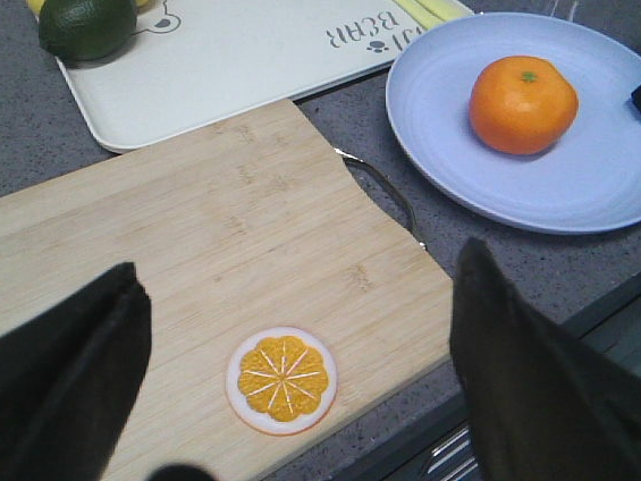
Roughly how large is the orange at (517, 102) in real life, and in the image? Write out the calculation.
Real size ≈ 7.5 cm
Endpoints: (485, 67), (553, 142)
Apparent size = sqrt((553 - 485)^2 + (142 - 67)^2) = 101 px
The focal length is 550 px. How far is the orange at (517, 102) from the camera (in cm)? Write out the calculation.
Distance from the camera = focal length * real size / apparent size = 550 * 7.5 / 101 = 40.8 cm
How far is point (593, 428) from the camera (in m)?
0.071
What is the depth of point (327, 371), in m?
0.301
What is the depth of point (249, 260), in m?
0.351
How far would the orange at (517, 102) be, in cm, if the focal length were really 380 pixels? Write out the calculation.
Distance from the camera = focal length * real size / apparent size = 380 * 7.5 / 101 = 28.2 cm
